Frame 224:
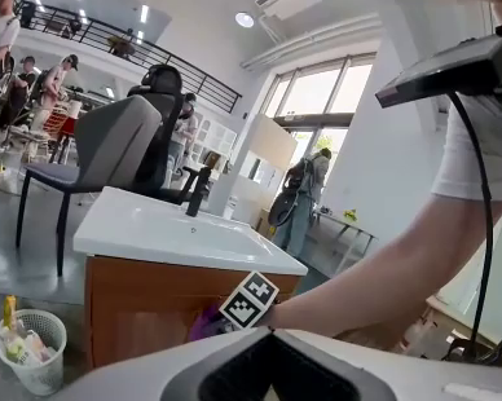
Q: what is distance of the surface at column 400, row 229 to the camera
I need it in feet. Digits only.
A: 6.7
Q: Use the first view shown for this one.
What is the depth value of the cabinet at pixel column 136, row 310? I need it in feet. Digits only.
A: 1.1
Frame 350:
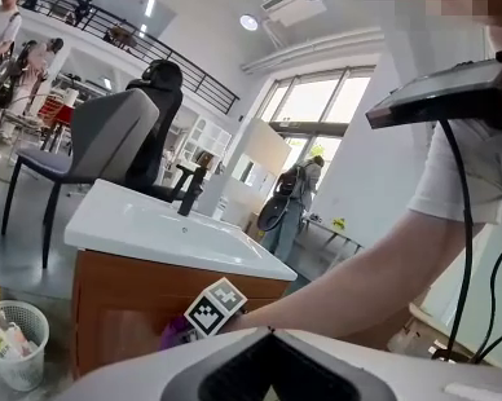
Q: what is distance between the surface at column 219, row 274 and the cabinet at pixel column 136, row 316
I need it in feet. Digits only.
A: 0.7
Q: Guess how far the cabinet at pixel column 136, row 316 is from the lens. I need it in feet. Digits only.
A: 1.1
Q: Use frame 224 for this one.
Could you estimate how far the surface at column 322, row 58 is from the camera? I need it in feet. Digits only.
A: 14.1
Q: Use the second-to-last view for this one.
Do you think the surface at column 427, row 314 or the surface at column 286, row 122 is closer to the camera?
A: surface at column 427, row 314
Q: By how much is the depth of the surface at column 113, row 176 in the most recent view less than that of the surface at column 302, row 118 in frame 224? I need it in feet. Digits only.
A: 11.1
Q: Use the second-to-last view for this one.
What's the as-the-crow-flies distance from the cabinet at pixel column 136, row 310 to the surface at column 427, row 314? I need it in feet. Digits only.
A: 7.2
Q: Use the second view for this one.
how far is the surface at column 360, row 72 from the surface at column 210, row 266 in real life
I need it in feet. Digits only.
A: 16.7
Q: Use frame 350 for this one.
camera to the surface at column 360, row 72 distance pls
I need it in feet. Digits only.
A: 12.1
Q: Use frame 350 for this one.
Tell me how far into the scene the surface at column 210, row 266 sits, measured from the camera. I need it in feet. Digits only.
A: 1.4
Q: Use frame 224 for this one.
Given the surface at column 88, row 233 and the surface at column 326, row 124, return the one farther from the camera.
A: surface at column 326, row 124
